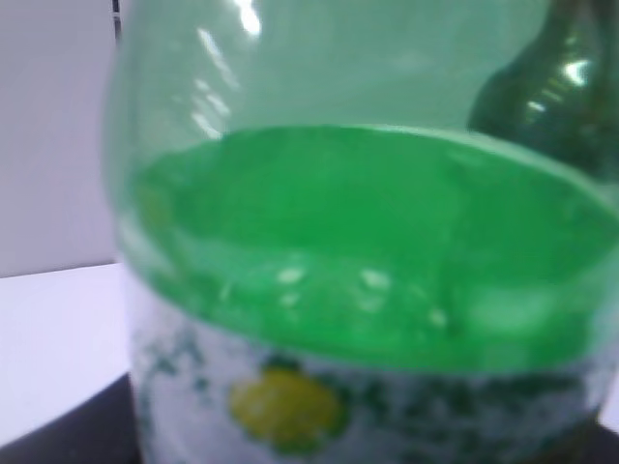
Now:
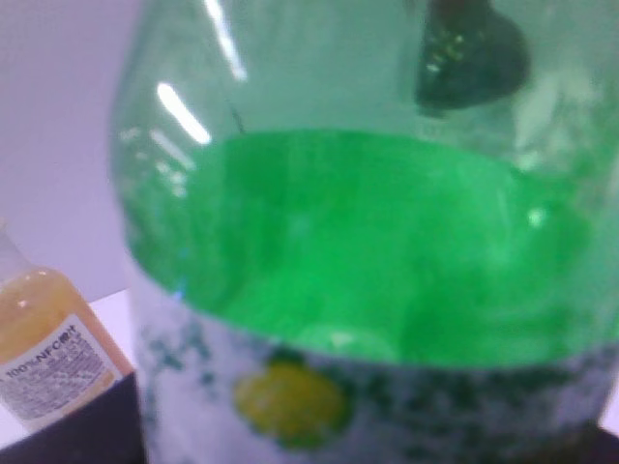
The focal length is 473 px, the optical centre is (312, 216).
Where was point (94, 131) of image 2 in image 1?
out of view
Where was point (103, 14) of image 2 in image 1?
out of view
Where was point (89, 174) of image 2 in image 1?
out of view
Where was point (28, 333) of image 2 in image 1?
out of view
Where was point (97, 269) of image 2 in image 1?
out of view
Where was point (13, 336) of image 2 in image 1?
out of view
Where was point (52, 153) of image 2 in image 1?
out of view
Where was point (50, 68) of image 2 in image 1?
out of view
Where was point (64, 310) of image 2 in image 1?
out of view
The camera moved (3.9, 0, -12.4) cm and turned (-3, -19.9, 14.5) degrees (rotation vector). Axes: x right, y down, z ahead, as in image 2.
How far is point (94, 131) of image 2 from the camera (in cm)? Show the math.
Same point in image 1: out of view, so can't triangulate
Depth by eye ≈ 38.8 cm
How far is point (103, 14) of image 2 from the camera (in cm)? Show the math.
Same point in image 1: out of view, so can't triangulate
Depth by eye ≈ 35.0 cm
